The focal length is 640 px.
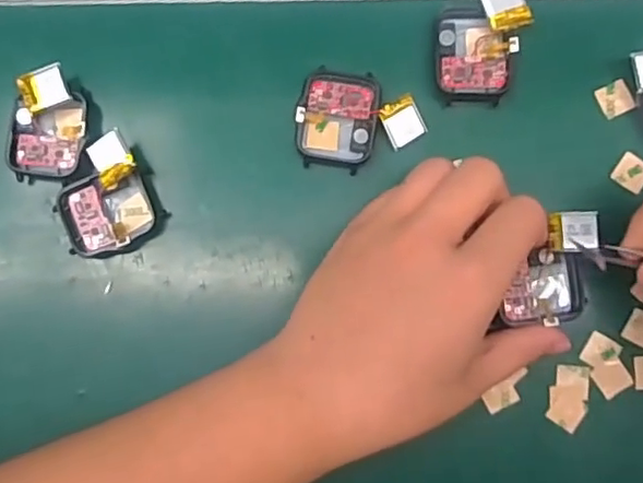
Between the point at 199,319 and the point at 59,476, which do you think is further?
the point at 199,319

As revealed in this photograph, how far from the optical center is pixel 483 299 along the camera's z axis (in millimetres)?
246

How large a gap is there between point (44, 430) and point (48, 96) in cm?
16.2

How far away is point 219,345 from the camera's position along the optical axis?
30.9 centimetres

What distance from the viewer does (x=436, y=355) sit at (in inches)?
9.56

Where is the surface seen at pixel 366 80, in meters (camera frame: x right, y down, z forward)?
(0.021, -0.077, 0.309)

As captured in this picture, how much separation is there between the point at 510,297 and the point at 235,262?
0.429 ft

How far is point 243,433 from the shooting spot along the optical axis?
256 millimetres

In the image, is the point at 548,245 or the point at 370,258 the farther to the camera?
the point at 548,245

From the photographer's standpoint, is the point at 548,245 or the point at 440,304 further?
the point at 548,245

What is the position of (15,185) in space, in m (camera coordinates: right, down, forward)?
(-0.149, -0.027, 0.310)

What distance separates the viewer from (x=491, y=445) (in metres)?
0.309

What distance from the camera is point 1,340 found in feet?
1.013

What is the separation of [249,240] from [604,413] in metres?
0.187

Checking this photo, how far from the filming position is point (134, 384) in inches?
12.21

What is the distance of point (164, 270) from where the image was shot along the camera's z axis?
12.23 inches

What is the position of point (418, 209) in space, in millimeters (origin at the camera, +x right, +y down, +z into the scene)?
(39, -13, 262)

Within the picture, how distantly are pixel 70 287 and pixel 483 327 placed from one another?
0.194 m

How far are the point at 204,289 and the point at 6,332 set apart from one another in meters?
0.100

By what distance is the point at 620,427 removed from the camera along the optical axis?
0.307 meters

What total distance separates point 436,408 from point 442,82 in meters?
0.152
